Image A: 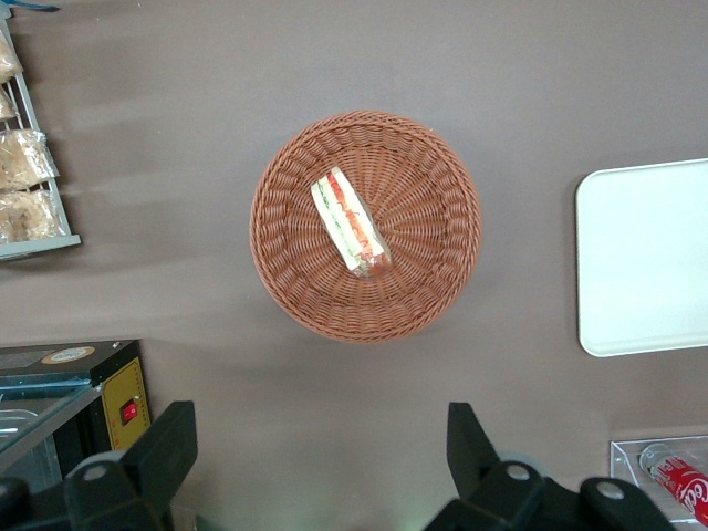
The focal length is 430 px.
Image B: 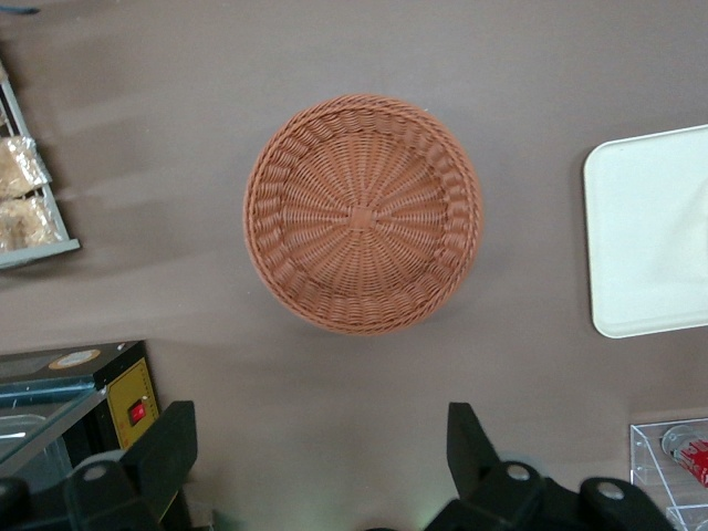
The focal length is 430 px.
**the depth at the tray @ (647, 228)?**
562 mm

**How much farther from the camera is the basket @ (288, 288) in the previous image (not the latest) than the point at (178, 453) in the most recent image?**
441 mm

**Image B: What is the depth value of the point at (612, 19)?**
514 mm

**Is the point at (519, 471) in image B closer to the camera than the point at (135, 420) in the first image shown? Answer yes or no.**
Yes

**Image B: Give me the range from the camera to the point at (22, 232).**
565 mm

